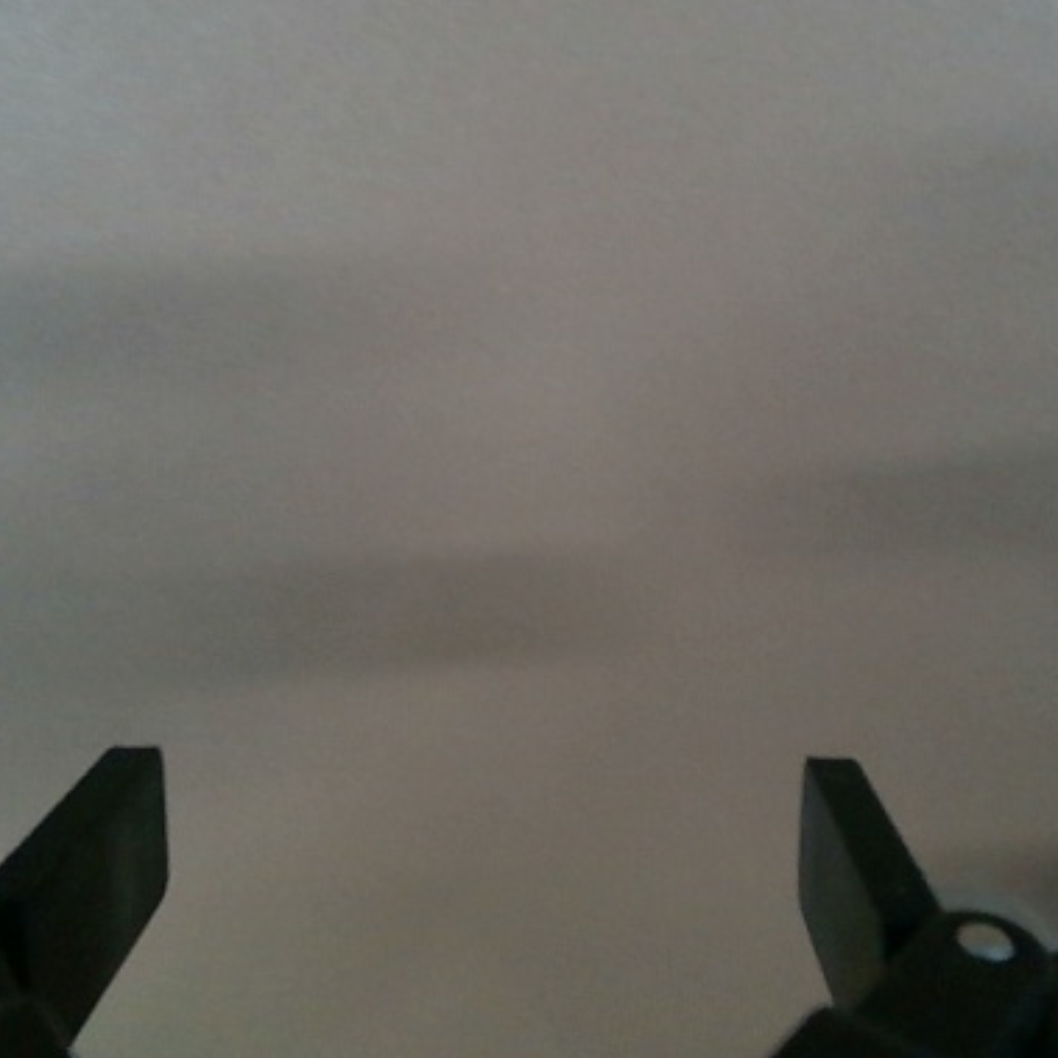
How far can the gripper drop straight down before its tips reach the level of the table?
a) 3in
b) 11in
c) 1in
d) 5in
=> d
